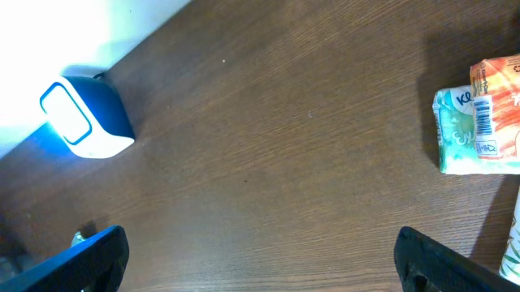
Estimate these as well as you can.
On the wrist cam picture, the orange packet at pixel [496, 73] is away from where the fingers aim, vertically, by 4.1 cm up.
Distance from the claw tips to the green packet at pixel [461, 162] is estimated at 21.4 cm.
Along the gripper's pointing direction, the orange packet at pixel [496, 73] lies ahead of the fingertips by 11.9 cm.
The left-right offset of the orange packet at pixel [496, 73] with respect to the end effector is 16.8 cm right.
